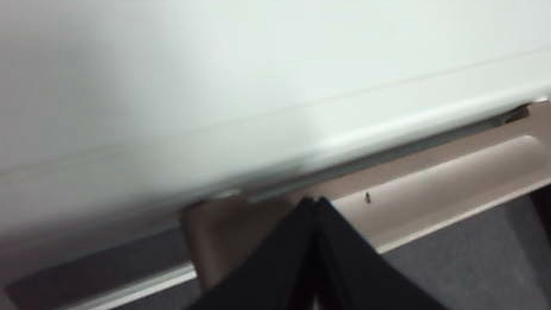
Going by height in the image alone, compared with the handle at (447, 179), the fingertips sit lower.
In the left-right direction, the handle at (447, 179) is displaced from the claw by 1.5 inches to the right.
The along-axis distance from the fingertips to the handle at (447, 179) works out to 1.3 inches.
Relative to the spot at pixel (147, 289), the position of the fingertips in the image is higher.
